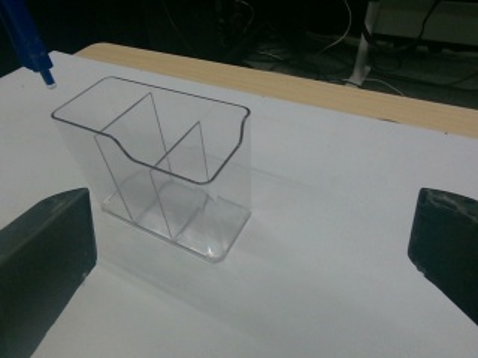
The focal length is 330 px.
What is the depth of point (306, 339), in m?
0.200
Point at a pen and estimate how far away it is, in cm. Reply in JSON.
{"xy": [29, 33], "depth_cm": 16.8}
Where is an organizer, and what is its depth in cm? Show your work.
Position in the image: (156, 137)
Opposite edges: (137, 226), (168, 90)
Size in pixels = √((168 - 137)² + (226 - 90)²) = 139 px
True size ≈ 11.1 cm
Distance from the camera = focal length · true size / size in pixels = 330 · 11.1 / 139 = 26.4 cm
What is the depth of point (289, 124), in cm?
35.7
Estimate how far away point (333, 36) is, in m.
1.807
